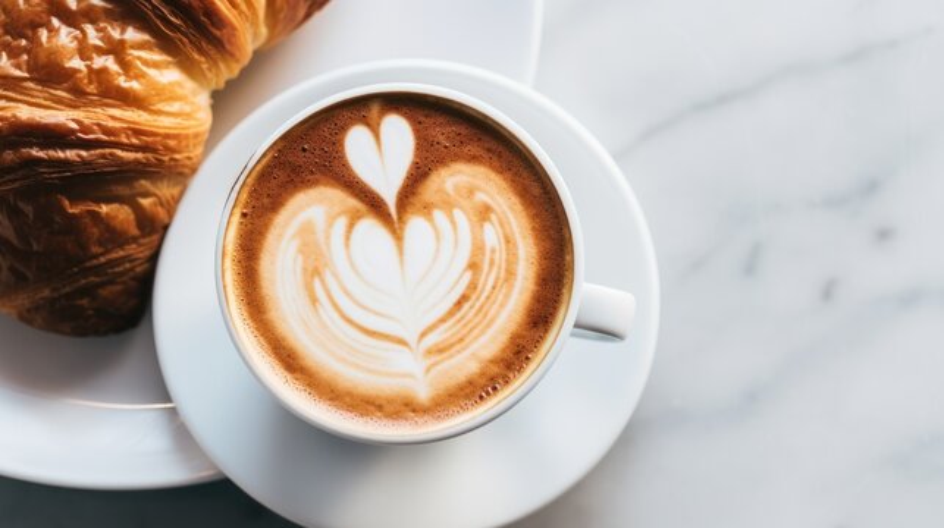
Under 200 mm from the camera, the cup handle @ (605, 311)? Write 1 for yes and 0 for no.

0

whether point (796, 264) is farther from the viewer than the white ceramic cup @ (580, 307)
Write 1 for yes and 0 for no.

1

For this image, is point (210, 9) less than 900 mm away from the camera? Write 1 for yes and 0 for no.

1

